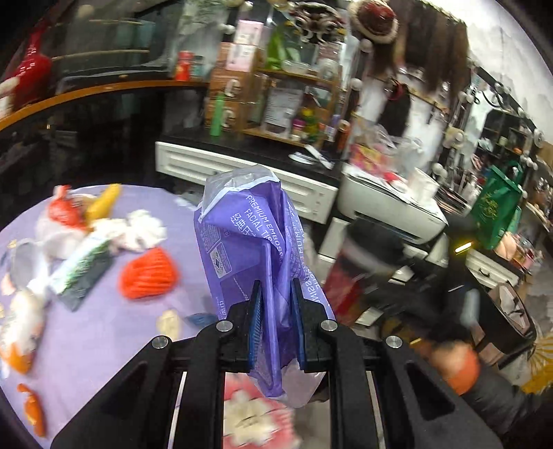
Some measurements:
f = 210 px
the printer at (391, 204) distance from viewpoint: 59.8 cm
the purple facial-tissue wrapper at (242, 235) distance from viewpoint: 12.0 cm
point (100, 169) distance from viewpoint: 106.9 cm
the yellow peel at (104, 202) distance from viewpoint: 25.1 cm
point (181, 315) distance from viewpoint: 23.1 cm
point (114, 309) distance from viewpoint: 20.3 cm
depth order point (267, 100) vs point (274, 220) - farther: Point (267, 100)
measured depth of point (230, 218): 12.1 cm
